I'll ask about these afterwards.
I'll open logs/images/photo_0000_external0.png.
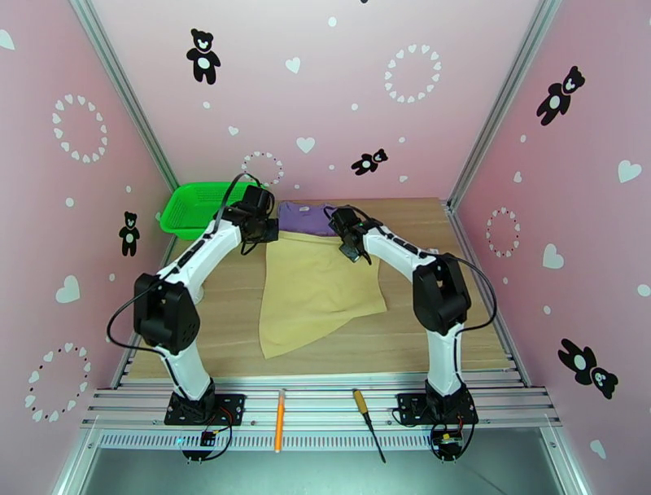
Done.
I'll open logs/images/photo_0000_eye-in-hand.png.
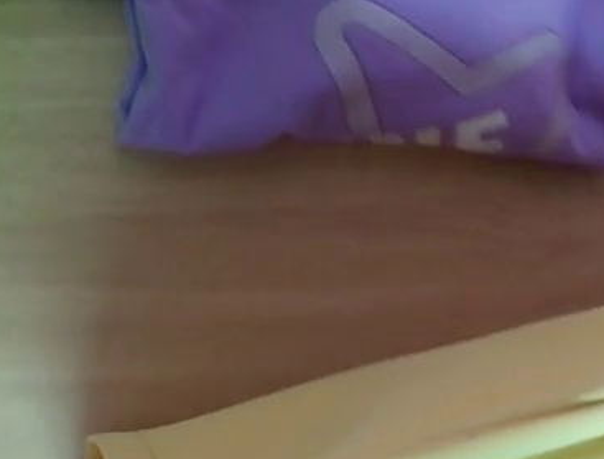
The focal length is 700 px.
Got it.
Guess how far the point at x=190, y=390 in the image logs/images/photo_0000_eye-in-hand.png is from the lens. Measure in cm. 26.1
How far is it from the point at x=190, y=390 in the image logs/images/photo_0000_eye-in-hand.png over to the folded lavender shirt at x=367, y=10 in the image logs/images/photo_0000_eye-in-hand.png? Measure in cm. 15.9
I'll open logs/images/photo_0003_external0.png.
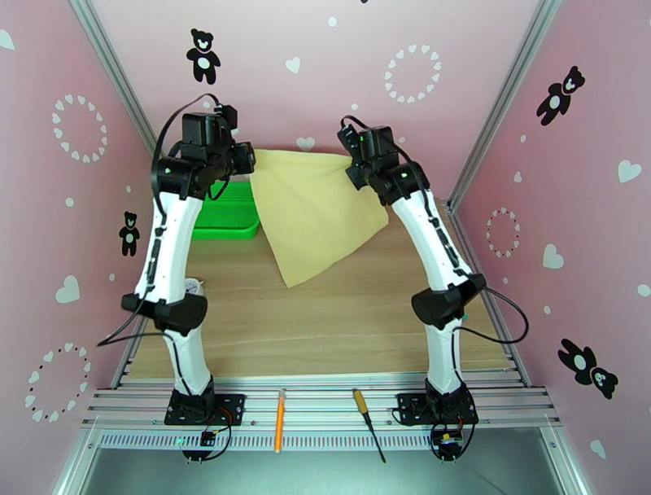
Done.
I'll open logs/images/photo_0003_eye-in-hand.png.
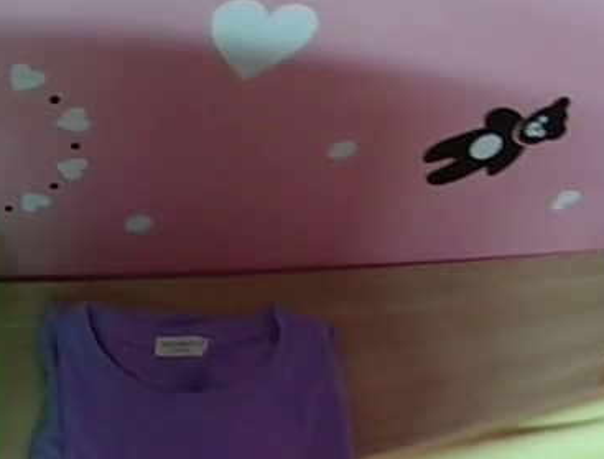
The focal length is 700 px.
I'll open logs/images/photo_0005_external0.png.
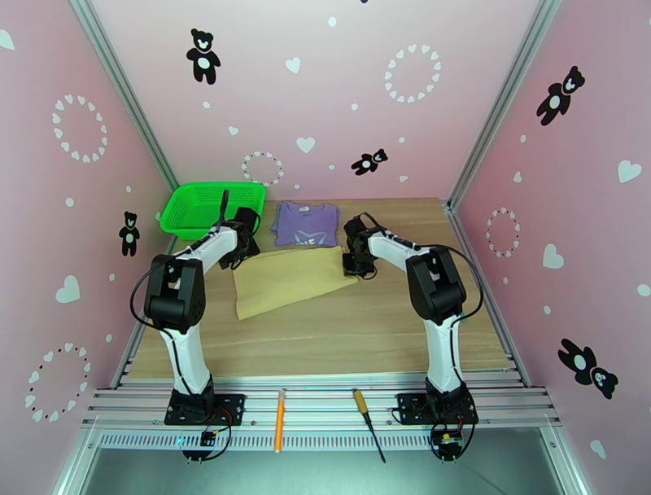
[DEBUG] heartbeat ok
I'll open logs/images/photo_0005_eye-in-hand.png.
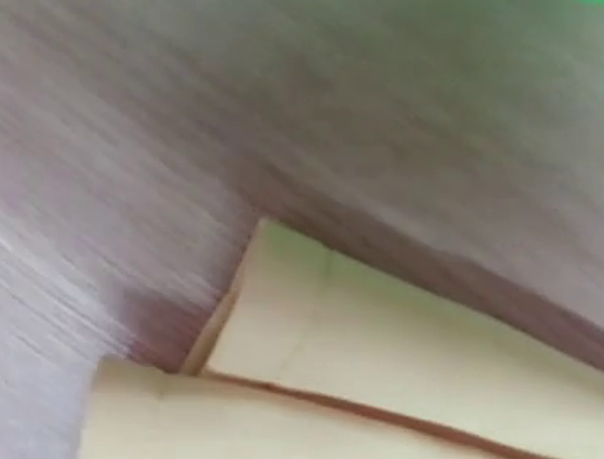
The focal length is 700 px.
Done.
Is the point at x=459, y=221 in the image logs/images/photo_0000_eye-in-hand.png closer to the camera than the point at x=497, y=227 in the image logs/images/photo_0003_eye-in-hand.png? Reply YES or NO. YES
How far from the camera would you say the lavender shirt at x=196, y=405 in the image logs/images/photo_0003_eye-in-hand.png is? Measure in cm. 52.9
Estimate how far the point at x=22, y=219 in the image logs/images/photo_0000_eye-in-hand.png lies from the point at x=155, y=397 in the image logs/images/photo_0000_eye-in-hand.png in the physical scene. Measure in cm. 8.5
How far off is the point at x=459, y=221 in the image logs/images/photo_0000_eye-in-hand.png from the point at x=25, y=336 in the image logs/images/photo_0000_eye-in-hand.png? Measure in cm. 18.4
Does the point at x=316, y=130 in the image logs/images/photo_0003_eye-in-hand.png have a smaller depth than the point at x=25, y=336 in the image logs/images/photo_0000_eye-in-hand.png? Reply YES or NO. NO
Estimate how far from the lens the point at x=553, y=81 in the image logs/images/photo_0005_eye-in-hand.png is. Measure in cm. 14.5
